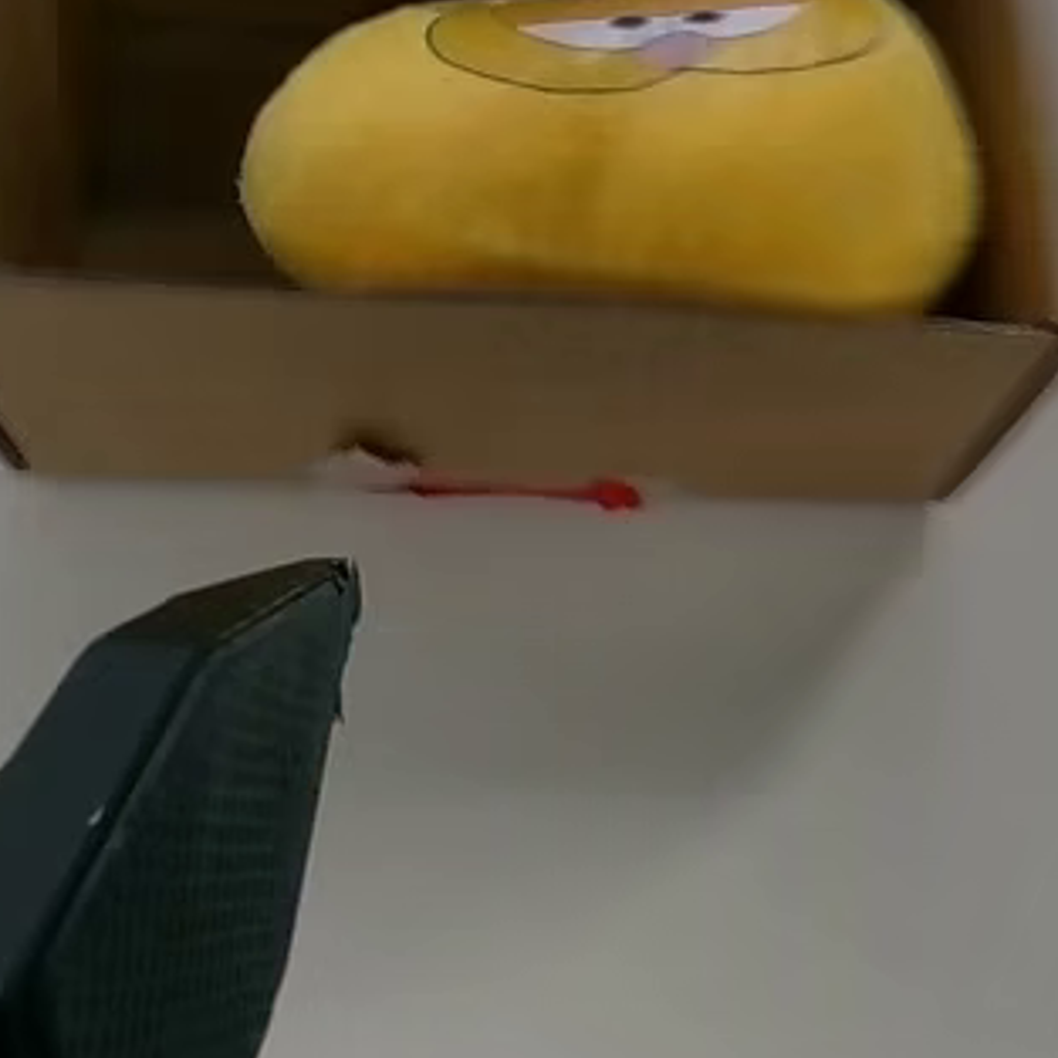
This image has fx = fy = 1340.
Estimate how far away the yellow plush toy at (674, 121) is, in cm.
20.2
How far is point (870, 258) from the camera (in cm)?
19.4
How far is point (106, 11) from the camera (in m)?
0.242
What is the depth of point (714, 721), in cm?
21.9
